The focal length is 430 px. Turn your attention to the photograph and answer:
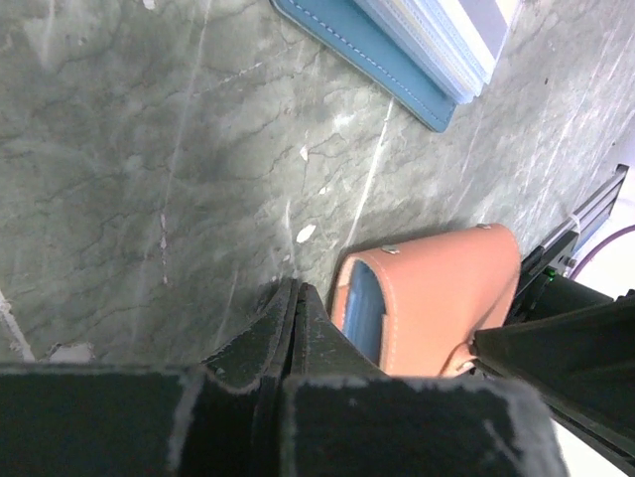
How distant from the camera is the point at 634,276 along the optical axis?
60.6cm

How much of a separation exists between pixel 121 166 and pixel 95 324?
1.56 inches

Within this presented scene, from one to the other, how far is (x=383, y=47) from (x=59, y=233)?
99 millimetres

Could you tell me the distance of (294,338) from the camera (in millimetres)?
96

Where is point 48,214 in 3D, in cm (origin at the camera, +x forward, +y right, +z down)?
(8.6, -5.5, -0.5)

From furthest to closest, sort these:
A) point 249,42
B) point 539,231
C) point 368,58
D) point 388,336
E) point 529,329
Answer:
point 539,231, point 529,329, point 388,336, point 368,58, point 249,42

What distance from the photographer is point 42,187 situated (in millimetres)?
83

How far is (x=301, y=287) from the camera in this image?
13.5cm

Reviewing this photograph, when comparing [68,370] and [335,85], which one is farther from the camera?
[335,85]

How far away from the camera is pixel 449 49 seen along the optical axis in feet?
0.448

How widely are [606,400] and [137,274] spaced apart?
0.163 meters

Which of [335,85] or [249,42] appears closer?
[249,42]

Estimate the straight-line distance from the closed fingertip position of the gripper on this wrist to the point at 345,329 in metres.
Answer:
0.032

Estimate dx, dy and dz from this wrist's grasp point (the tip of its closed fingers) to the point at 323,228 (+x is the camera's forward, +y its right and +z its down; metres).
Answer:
(0.003, 0.008, -0.022)

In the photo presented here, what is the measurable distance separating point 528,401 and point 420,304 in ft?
0.417

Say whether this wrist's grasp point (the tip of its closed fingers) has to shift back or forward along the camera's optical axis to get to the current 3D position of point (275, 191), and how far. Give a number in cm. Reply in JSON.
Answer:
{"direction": "back", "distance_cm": 2.1}

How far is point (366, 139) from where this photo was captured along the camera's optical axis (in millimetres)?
149

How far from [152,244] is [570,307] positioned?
37.0 centimetres

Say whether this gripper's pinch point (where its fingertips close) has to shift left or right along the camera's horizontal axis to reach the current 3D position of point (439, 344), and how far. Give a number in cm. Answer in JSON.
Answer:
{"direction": "right", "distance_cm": 5.5}

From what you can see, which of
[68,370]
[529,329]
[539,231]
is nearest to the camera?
[68,370]

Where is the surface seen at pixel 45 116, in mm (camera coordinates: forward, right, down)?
(79, -51, -23)

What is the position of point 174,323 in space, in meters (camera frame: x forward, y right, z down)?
(0.121, -0.041, 0.024)

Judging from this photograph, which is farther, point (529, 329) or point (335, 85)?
point (529, 329)

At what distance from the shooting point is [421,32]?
0.126 m

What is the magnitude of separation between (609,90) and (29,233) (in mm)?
417

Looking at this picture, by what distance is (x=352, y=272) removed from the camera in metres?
0.162

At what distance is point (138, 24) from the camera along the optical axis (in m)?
0.084
